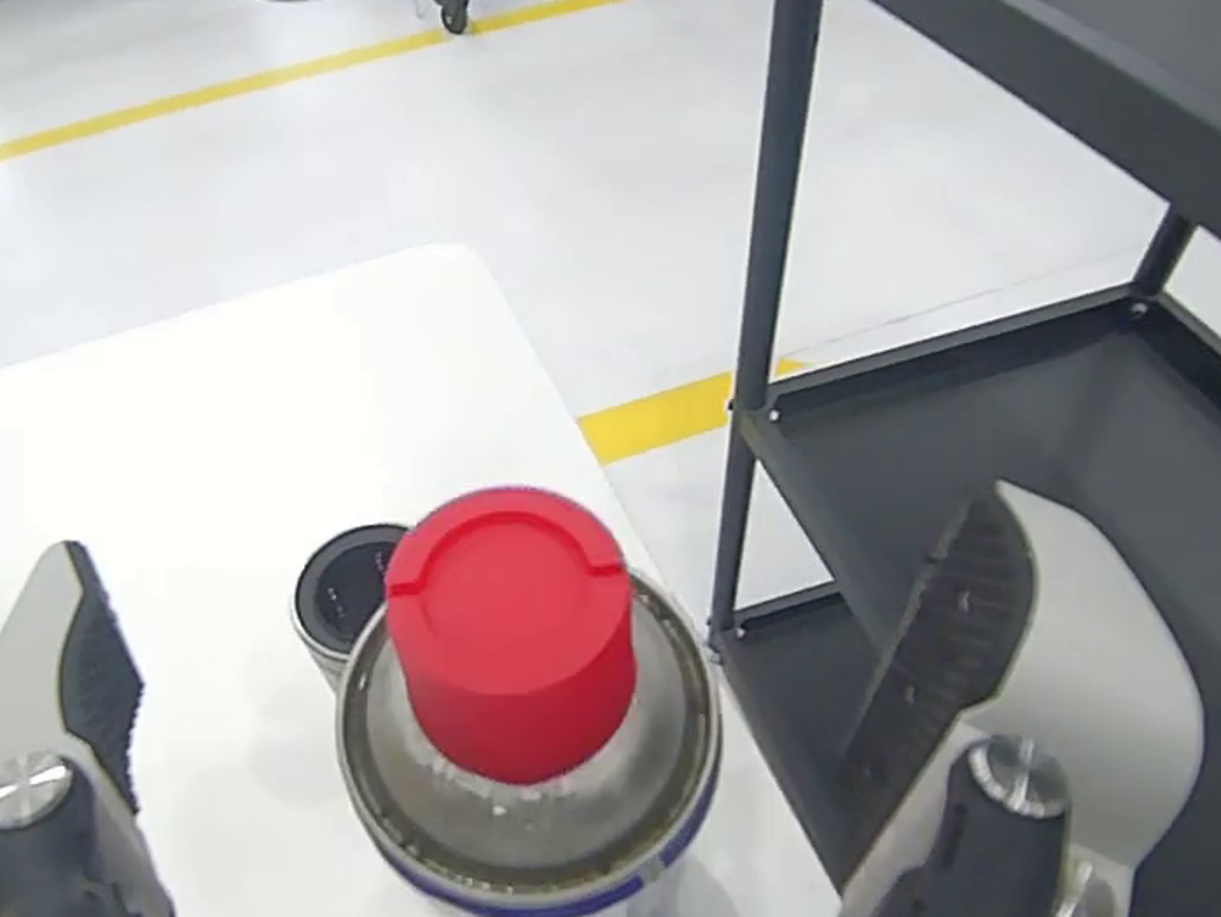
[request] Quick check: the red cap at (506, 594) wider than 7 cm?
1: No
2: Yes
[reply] 1
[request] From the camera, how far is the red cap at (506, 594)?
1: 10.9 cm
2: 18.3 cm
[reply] 1
